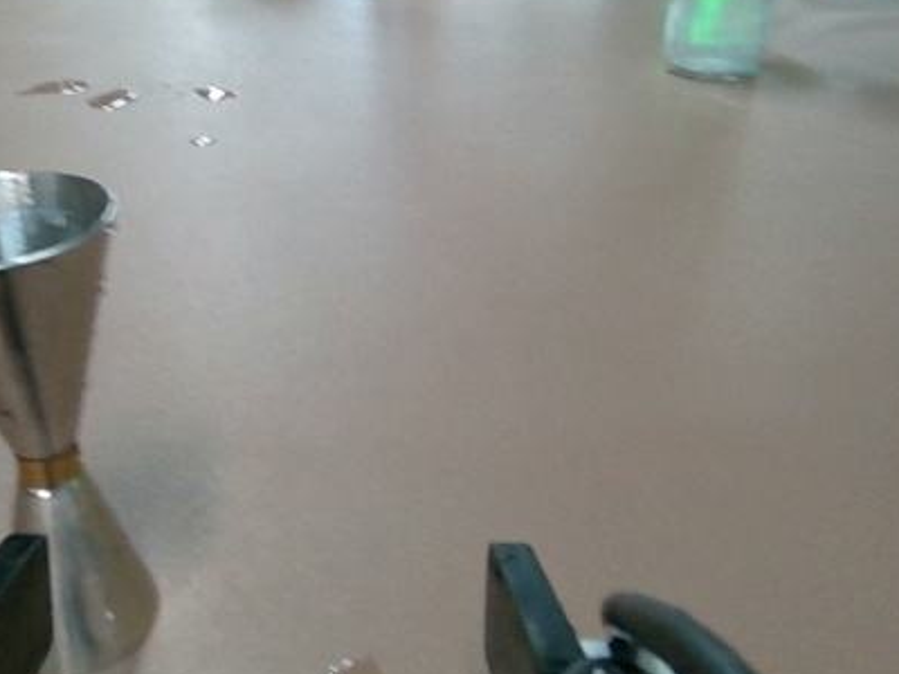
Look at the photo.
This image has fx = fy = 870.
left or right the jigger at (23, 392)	left
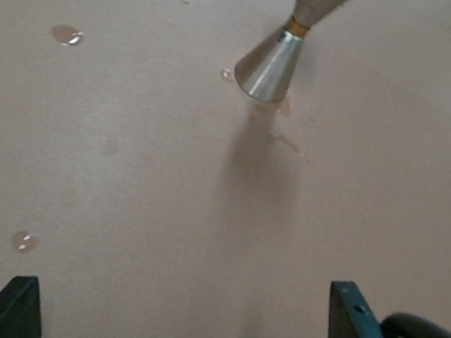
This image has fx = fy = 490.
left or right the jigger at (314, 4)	right
